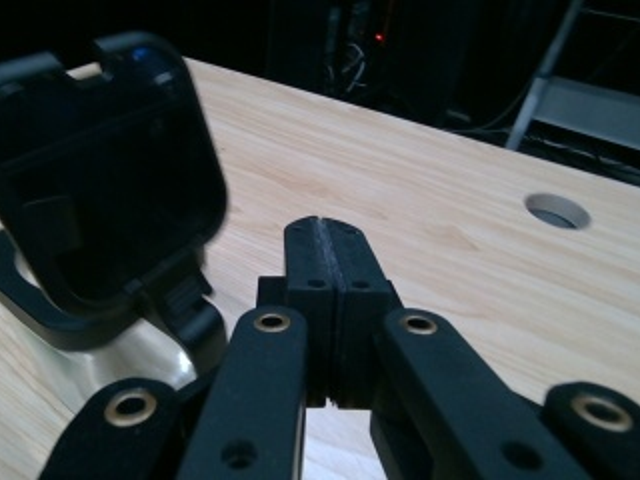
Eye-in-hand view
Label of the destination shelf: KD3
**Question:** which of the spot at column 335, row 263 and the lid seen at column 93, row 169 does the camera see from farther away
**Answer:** The lid seen at column 93, row 169

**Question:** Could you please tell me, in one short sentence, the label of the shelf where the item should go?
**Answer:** The item should go to the shelf labelled KD3.

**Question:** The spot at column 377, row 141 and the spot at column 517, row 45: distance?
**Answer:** About 1.49 m

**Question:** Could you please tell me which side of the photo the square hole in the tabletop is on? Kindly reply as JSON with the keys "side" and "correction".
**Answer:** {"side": "right", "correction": "The hole in the tabletop is round, not square."}

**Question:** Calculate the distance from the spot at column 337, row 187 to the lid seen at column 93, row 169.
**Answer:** About 0.26 m

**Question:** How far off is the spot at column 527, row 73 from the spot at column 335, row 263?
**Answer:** About 1.82 m

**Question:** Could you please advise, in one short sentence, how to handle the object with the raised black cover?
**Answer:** Hold it steady by its body and move the cover gently so the hinge isn't strained.

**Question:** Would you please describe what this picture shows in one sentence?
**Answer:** A black gripper with its fingers together is held over a light wooden tabletop, with an open black flip-up lid on the left and dark equipment and cables in the background.

